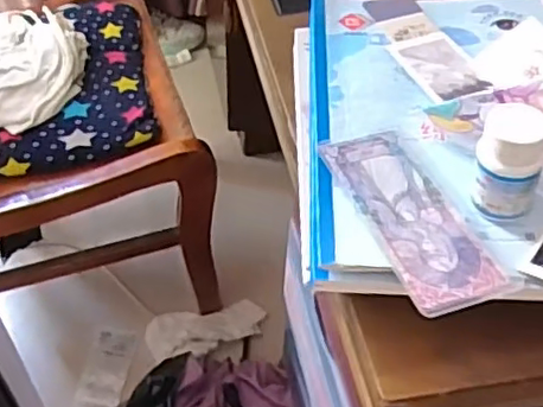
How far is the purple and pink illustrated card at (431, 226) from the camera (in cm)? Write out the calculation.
Opposite edges: (335, 142), (472, 305)
True span ≈ 12.3 cm
Span in the image = √((472 - 335)² + (305 - 142)²) = 213 px
Focal length ≈ 700 px
Distance = focal length · true span / span in the image = 700 · 12.3 / 213 = 40.4 cm
